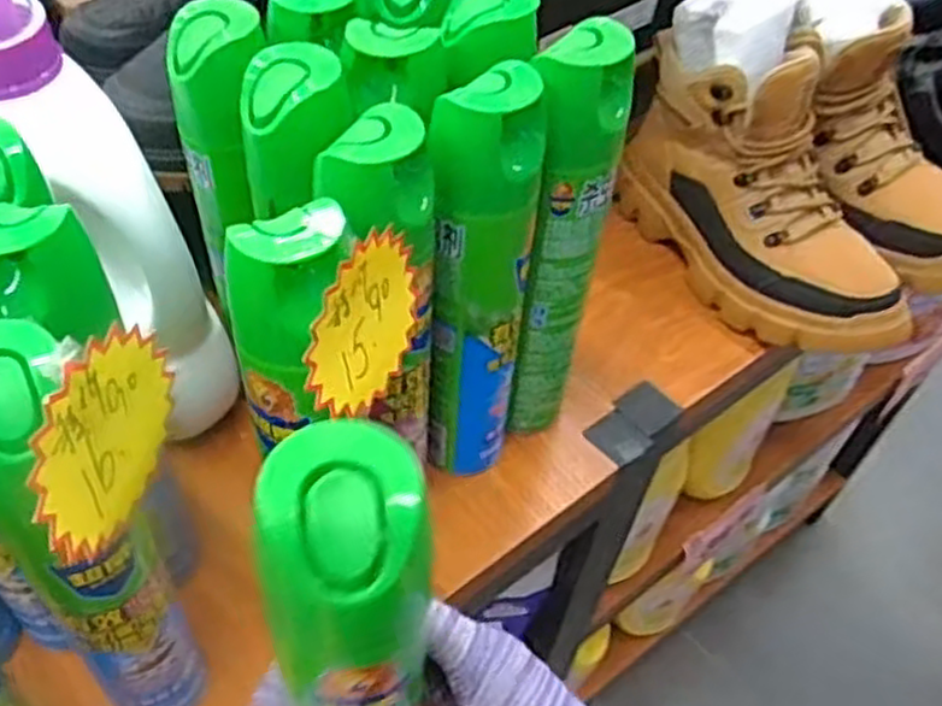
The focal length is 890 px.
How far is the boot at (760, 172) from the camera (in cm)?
68.3
